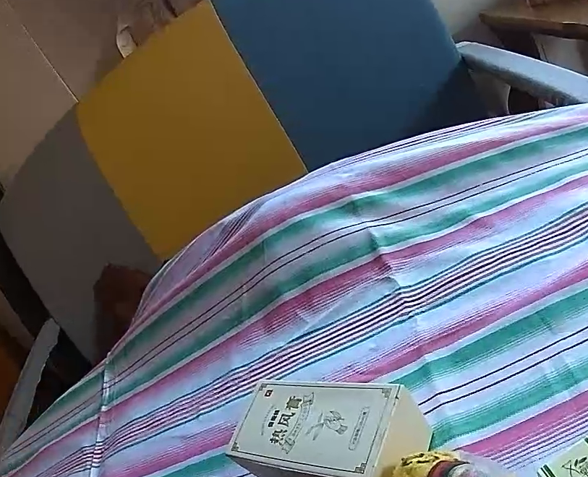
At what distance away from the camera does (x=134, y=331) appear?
1.572 ft

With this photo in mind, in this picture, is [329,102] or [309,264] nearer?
[309,264]

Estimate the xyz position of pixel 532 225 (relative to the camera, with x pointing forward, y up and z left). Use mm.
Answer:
(301, 17, -175)

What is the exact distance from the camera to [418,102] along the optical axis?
32.37 inches

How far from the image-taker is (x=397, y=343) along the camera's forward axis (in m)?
0.283

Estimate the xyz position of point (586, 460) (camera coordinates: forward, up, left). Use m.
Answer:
(0.131, -0.084, -0.115)

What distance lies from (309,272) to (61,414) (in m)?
0.404

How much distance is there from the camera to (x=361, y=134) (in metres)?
0.853

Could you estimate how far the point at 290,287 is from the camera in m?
0.374

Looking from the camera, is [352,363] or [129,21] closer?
[352,363]

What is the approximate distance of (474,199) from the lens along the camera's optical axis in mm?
354

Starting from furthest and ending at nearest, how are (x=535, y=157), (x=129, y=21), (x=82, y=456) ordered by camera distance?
(x=129, y=21)
(x=82, y=456)
(x=535, y=157)

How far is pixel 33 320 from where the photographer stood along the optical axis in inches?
44.25

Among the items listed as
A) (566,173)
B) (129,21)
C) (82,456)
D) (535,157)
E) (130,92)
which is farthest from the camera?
(129,21)

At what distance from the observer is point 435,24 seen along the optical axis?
779mm

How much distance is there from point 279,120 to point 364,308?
61.1 cm

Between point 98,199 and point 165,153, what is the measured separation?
19.5 centimetres

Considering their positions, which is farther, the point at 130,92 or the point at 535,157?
the point at 130,92

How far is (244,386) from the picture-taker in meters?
0.337

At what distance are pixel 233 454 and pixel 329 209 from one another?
233 mm

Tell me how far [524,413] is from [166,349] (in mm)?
347

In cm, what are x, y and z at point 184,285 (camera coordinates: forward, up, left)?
(44.1, -4.2, 11.2)

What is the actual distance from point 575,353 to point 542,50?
1.112m
